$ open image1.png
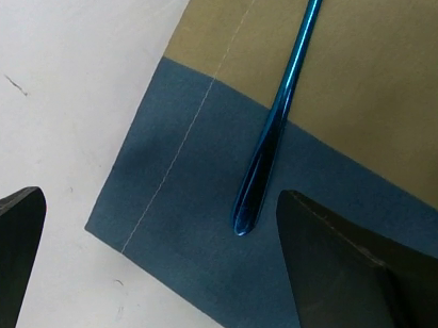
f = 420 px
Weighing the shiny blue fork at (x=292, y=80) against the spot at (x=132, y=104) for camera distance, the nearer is the shiny blue fork at (x=292, y=80).
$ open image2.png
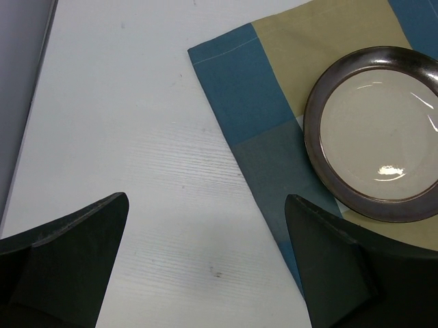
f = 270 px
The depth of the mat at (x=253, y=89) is 36 cm.
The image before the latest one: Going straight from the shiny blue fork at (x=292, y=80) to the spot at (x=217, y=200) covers 6 cm.
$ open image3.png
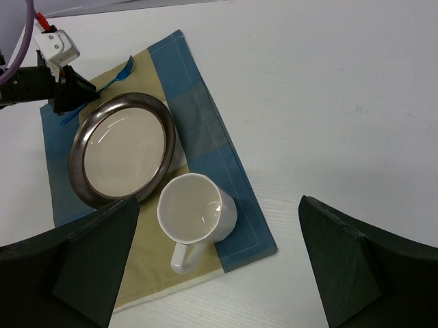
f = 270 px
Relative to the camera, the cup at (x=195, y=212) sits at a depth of 39 cm.
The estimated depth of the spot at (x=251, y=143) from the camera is 44 cm.
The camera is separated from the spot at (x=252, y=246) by 38 cm.
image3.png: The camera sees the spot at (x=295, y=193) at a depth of 39 cm.
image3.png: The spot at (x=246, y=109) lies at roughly 46 cm from the camera.
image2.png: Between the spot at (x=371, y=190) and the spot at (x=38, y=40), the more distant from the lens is the spot at (x=38, y=40).
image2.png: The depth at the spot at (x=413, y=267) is 5 cm.
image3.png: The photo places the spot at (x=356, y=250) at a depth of 8 cm.
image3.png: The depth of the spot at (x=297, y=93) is 44 cm.
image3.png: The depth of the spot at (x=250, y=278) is 37 cm.
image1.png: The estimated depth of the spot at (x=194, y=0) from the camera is 17 cm.
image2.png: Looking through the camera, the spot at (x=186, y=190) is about 35 cm away.
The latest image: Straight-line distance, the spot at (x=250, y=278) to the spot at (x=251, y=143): 20 cm.
